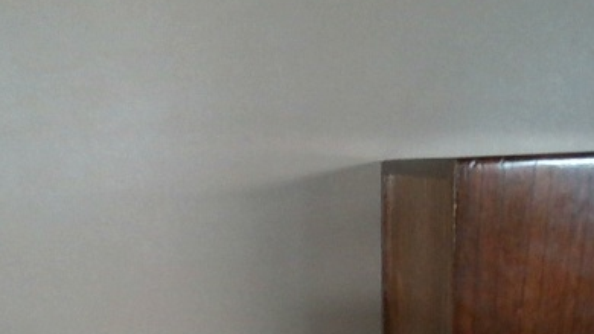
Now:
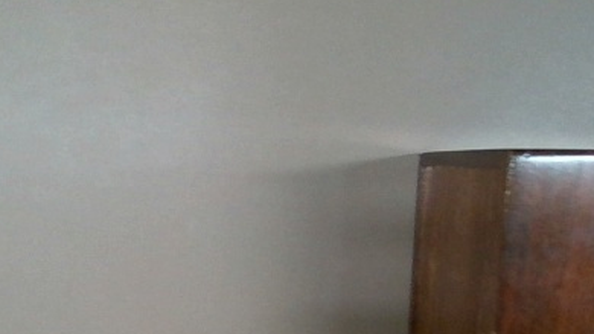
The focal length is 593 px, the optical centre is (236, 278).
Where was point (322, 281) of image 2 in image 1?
[288, 301]
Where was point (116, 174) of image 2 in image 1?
[66, 201]
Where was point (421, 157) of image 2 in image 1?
[382, 165]
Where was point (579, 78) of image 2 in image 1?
[547, 72]
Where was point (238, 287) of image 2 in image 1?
[201, 312]
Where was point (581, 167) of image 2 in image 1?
[534, 173]
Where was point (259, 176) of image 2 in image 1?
[215, 194]
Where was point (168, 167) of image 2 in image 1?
[119, 190]
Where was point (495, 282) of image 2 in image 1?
[450, 304]
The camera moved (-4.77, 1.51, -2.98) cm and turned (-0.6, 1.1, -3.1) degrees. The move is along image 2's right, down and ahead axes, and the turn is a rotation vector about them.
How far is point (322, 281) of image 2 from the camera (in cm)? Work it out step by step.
Same point in image 1: (288, 301)
Lens distortion: small
Without the rotation = (288, 301) rotated by (0.6, -1.1, 3.1) degrees = (275, 297)
Parallax in x = 275 - 322 = -47 px
Pixels from centre = 275 - 236 = 39 px
Depth = (focal length * move right - pixels from centre * move ahead) / parallax = (593 * (-4.77) - 39 * (-2.98)) / (-47) = (-2828.61 - (-116.22)) / (-47) = -2712.39 / (-47) = 57.7 cm
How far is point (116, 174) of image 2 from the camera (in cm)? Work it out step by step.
Same point in image 1: (66, 201)
Lens distortion: small
Without the rotation = (66, 201) rotated by (0.6, -1.1, 3.1) degrees = (58, 185)
Parallax in x = 58 - 116 = -58 px
Pixels from centre = 58 - 236 = -178 px
Depth = (focal length * move right - pixels from centre * move ahead) / parallax = (593 * (-4.77) - (-178) * (-2.98)) / (-58) = (-2828.61 - 530.44) / (-58) = -3359.05 / (-58) = 57.9 cm
